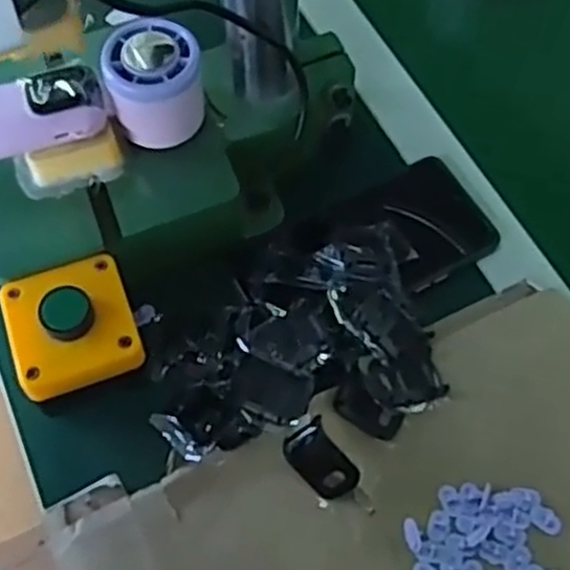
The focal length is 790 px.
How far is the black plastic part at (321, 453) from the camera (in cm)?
42.5
